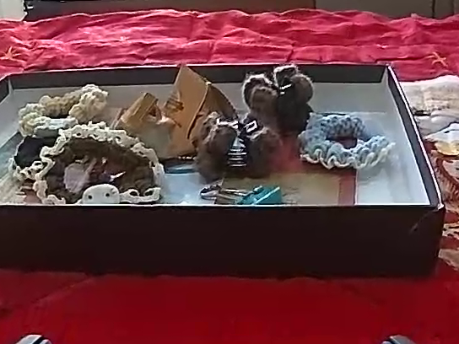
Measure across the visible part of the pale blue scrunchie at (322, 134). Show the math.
True size: about 6.1 cm
Opposite edges: (299, 140), (390, 143)
Size in the image = sqrt((390 - 299)^2 + (143 - 140)^2) = 91 px
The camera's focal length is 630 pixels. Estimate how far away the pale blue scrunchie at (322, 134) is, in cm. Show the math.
Distance = focal length * true size / size in the image = 630 * 6.1 / 91 = 42.2 cm
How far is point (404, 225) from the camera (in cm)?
29.3
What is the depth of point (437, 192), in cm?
30.0
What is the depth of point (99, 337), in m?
0.285
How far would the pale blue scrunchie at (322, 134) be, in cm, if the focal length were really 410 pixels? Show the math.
Distance = focal length * true size / size in the image = 410 * 6.1 / 91 = 27.5 cm
